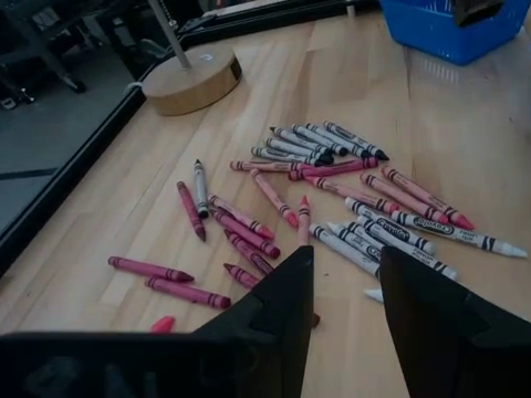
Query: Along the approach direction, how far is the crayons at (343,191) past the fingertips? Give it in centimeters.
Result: approx. 19.1 cm
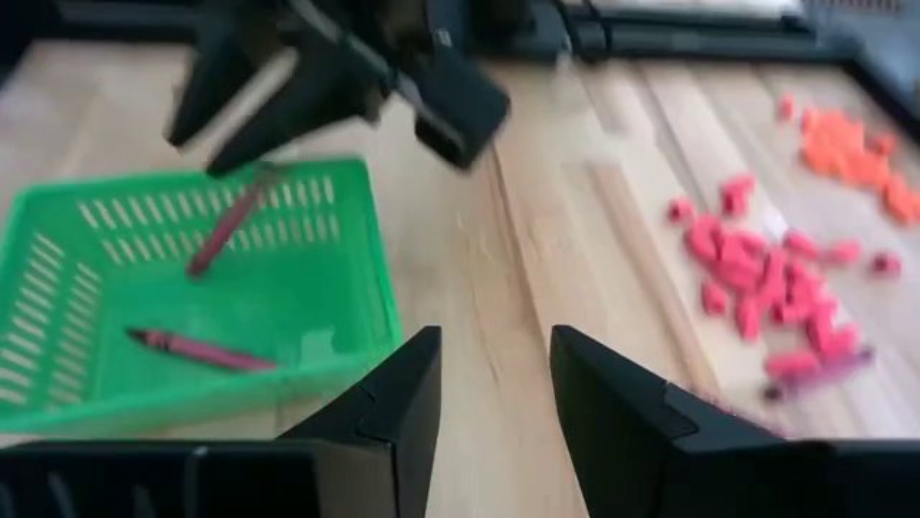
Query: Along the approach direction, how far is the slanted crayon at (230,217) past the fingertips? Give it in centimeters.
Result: approx. 13.7 cm
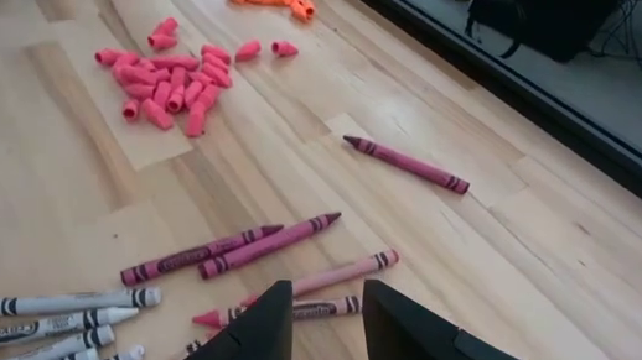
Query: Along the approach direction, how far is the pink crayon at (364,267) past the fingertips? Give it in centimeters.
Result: approx. 10.6 cm
